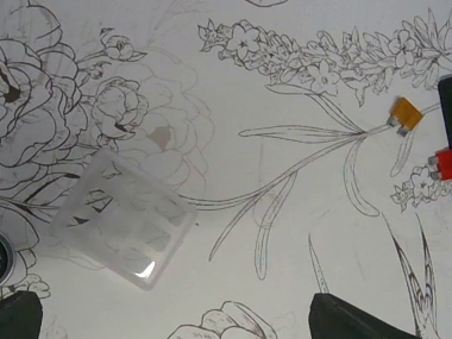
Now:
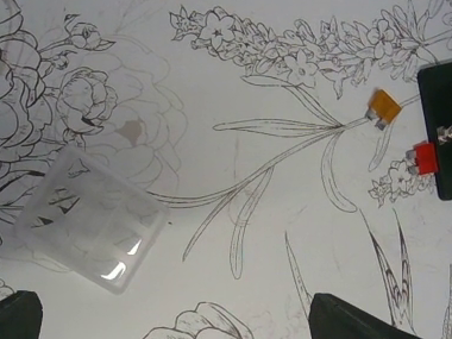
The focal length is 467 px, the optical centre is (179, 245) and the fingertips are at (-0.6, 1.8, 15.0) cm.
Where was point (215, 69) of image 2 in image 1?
[241, 78]
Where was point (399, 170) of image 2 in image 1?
[421, 176]
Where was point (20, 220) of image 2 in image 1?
[57, 219]
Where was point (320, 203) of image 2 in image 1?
[343, 207]
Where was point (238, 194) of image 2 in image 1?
[263, 197]
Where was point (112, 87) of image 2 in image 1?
[143, 95]
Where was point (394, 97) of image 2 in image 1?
[416, 104]
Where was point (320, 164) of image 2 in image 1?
[343, 169]
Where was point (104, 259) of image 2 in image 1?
[134, 258]
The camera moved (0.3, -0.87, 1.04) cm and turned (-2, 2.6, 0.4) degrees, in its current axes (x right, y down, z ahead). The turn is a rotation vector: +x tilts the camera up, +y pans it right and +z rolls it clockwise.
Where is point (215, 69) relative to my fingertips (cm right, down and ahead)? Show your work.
Same point in image 1: (241, 78)
Lens distortion: small
Corrected for the turn = (241, 78) rotated by (2, -2.6, -0.4) degrees = (219, 60)
Shift in y = 60 - 69 = -9 px, too small to triangulate
Estimated depth: about 24.9 cm
Right of the camera = (x - centre x) * depth / focal length = (215 - 179) * 24.9 / 467 = 1.9 cm
Down from the camera = (y - centre y) * depth / focal length = (69 - 245) * 24.9 / 467 = -9.4 cm
From the fingertips = (right, down, depth) - fingertips = (1.9, -9.4, 24.9) - (-0.6, 1.8, 15.0) = (2.5, -11.2, 9.9) cm
Would the fingertips close on that exact spot? no
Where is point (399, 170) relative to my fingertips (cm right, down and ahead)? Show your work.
Same point in image 1: (421, 176)
Lens distortion: small
Corrected for the turn = (421, 176) rotated by (2, -2.6, -0.4) degrees = (395, 159)
Shift in y = 159 - 170 = -11 px
Pixels from centre = 159 - 245 = -86 px
Depth = (focal length * move down - pixels from centre * move ahead) / shift = (467 * (-0.87) - (-86) * 1.04) / (-11) = (-406.29 - (-89.44)) / (-11) = -316.85 / (-11) = 28.8 cm
Right of the camera: about 13.7 cm
Down from the camera: about -4.7 cm
From the fingertips = (right, down, depth) - fingertips = (13.7, -4.7, 28.8) - (-0.6, 1.8, 15.0) = (14.3, -6.5, 13.8) cm
Would the fingertips close on that exact spot? no
